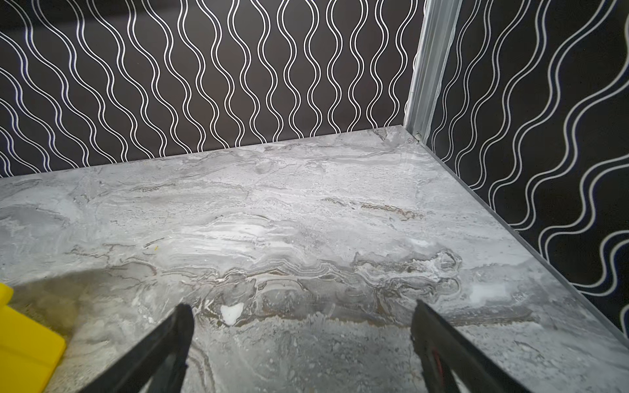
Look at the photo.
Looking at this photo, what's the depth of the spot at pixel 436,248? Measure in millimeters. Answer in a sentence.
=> In camera coordinates, the spot at pixel 436,248 has a depth of 230 mm.
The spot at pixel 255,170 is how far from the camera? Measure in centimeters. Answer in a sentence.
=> Along the camera's viewing axis, the spot at pixel 255,170 is 37.0 cm out.
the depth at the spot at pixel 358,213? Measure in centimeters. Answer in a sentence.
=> Looking through the camera, the spot at pixel 358,213 is about 27.8 cm away.
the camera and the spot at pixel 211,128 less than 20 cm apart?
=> No.
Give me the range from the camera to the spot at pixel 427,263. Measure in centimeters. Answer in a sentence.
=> The spot at pixel 427,263 is at a depth of 21.9 cm.
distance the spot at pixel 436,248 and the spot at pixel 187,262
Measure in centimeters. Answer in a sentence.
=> The distance of the spot at pixel 436,248 from the spot at pixel 187,262 is about 27.1 cm.
